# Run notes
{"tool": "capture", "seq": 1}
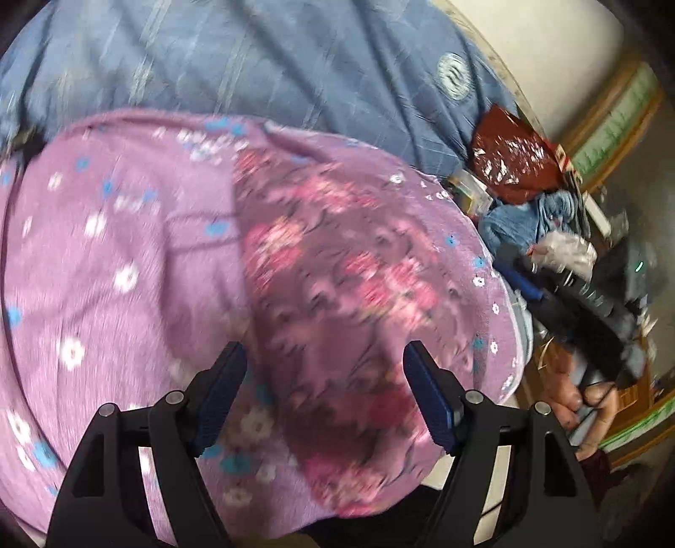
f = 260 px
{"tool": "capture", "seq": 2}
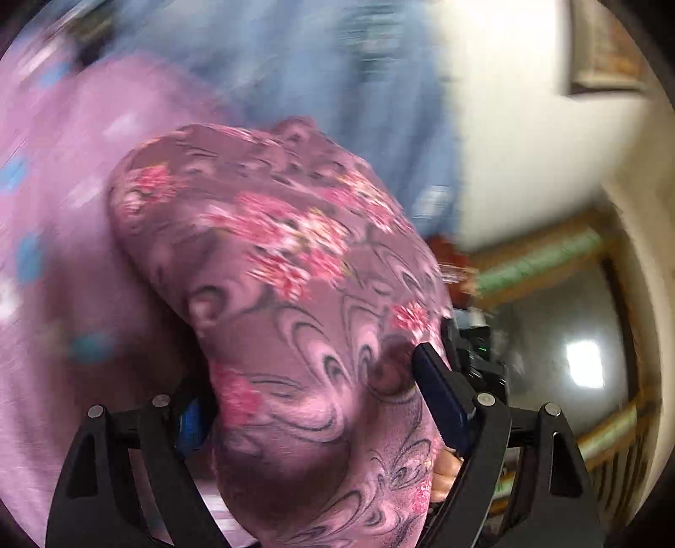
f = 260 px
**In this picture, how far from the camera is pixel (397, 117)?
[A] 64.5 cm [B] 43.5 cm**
[B]

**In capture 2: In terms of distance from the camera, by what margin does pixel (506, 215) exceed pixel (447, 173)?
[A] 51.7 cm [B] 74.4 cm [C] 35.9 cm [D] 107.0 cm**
[B]

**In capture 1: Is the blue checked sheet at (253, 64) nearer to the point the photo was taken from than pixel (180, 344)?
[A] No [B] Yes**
[A]

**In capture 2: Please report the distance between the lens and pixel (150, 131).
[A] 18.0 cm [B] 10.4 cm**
[A]

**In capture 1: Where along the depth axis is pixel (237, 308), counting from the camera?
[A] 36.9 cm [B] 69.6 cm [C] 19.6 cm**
[C]

